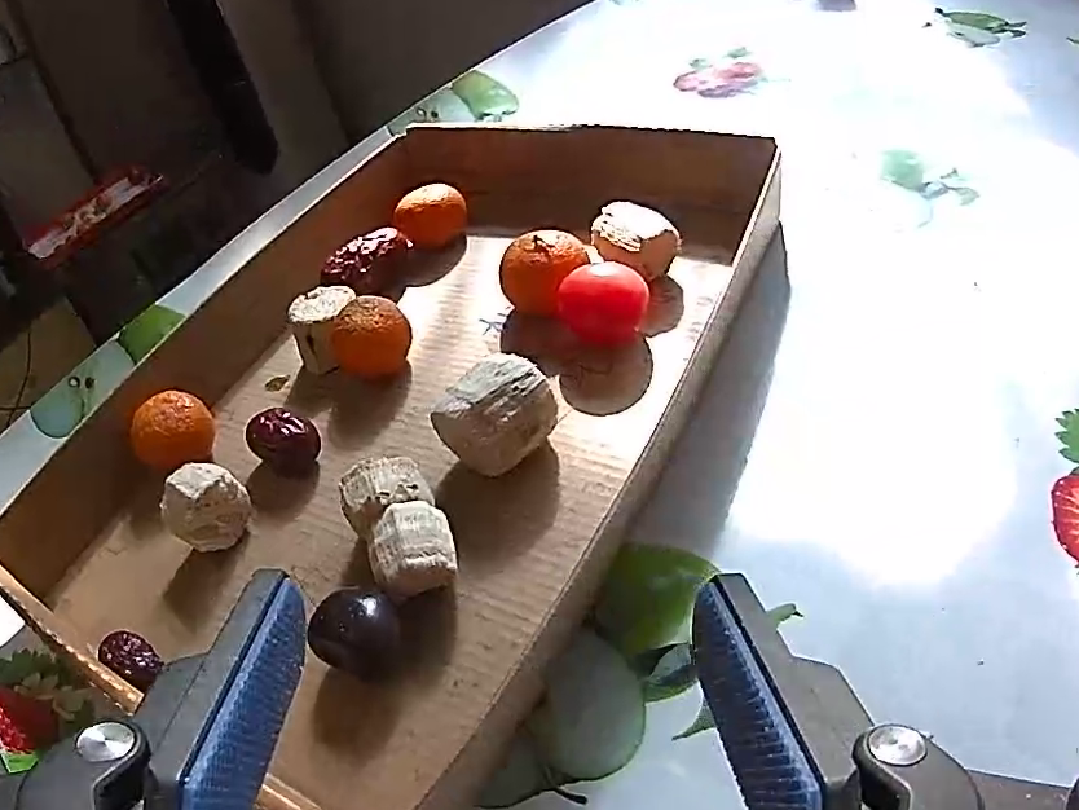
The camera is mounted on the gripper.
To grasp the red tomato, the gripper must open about 32 mm.
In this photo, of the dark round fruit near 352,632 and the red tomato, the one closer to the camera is the dark round fruit.
